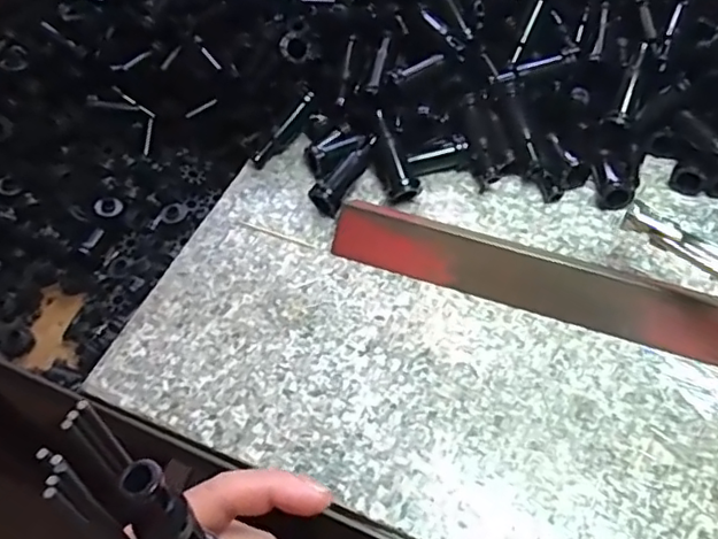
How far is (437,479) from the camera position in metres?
0.368

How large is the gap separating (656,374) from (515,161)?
176 mm

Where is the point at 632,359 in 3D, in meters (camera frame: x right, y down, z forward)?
(0.165, 0.053, 0.403)

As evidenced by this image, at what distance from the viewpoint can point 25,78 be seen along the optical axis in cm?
49.2

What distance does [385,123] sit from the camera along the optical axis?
0.473 meters

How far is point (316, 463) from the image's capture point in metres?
0.375

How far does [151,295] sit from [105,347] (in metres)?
0.042

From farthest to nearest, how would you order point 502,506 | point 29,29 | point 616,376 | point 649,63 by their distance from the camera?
point 29,29
point 649,63
point 616,376
point 502,506

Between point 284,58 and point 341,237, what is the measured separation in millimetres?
159

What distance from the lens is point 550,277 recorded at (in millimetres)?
423

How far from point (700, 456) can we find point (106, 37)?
50.4 cm

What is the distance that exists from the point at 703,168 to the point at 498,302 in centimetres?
17.9

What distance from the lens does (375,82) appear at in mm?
498

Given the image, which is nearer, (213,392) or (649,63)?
(213,392)

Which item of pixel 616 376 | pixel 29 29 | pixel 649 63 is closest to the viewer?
pixel 616 376

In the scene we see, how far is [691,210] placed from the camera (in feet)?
1.533

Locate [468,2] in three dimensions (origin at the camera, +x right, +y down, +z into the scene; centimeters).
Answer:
(8.6, -21.1, 51.0)

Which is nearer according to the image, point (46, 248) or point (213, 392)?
point (213, 392)

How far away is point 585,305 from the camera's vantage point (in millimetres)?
418

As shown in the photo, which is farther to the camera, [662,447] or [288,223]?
[288,223]

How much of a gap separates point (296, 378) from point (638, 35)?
1.171ft

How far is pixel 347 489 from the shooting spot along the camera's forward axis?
0.367 metres

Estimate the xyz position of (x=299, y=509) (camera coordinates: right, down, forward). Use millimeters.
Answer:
(-22, 91, 262)
